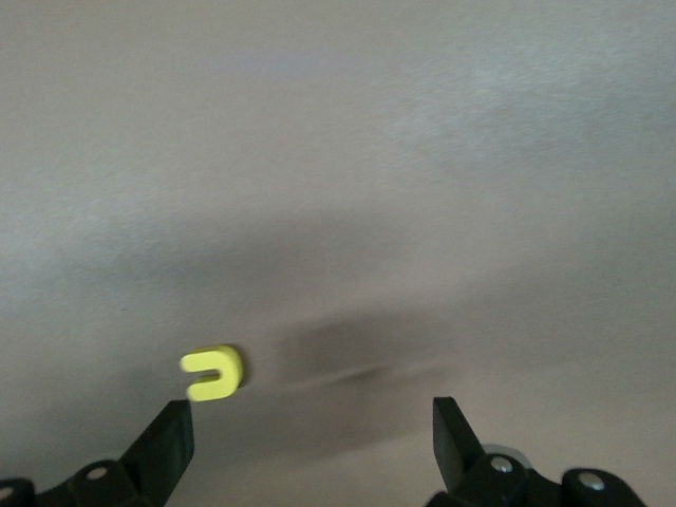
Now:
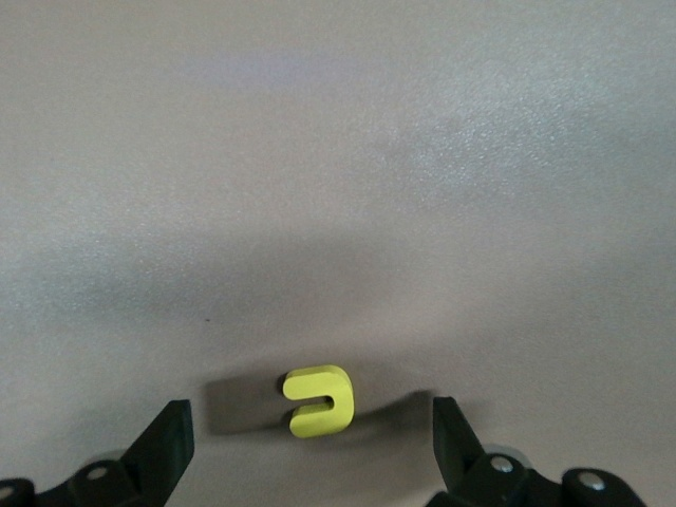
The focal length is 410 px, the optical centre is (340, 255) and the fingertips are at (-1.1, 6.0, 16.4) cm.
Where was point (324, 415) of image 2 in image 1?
[216, 384]
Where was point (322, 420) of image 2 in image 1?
[215, 387]
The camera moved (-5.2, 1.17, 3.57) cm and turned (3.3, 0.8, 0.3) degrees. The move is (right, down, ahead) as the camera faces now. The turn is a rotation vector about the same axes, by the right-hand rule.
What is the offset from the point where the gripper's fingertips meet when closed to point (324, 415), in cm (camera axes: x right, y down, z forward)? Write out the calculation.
Same point in image 1: (216, 384)
Lens distortion: small
Corrected for the turn = (216, 384) rotated by (-3.3, -0.8, -0.3) degrees = (208, 412)
Shift in x = 208 - 324 = -116 px
Pixels from centre = 208 - 340 = -132 px
Depth = (focal length * move right - pixels from centre * move ahead) / shift = (410 * (-5.2) - (-132) * 3.57) / (-116) = (-2132 - (-471.24)) / (-116) = -1660.76 / (-116) = 14.3 cm
Right of the camera = (x - centre x) * depth / focal length = (324 - 340) * 14.3 / 410 = -0.6 cm
Down from the camera = (y - centre y) * depth / focal length = (415 - 255) * 14.3 / 410 = 5.6 cm
From the fingertips = (right, down, depth) - fingertips = (-0.6, 5.6, 14.3) - (-1.1, 6.0, 16.4) = (0.5, -0.4, -2.1) cm
Between the fingers? yes
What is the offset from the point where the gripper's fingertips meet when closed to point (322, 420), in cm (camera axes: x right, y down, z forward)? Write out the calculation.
Same point in image 1: (215, 387)
Lens distortion: small
Corrected for the turn = (215, 387) rotated by (-3.3, -0.8, -0.3) degrees = (207, 415)
Shift in x = 207 - 322 = -115 px
Pixels from centre = 207 - 340 = -133 px
Depth = (focal length * move right - pixels from centre * move ahead) / shift = (410 * (-5.2) - (-133) * 3.57) / (-115) = (-2132 - (-474.81)) / (-115) = -1657.19 / (-115) = 14.4 cm
Right of the camera = (x - centre x) * depth / focal length = (322 - 340) * 14.4 / 410 = -0.6 cm
Down from the camera = (y - centre y) * depth / focal length = (420 - 255) * 14.4 / 410 = 5.8 cm
From the fingertips = (right, down, depth) - fingertips = (-0.6, 5.8, 14.4) - (-1.1, 6.0, 16.4) = (0.5, -0.2, -2.0) cm
Between the fingers? yes
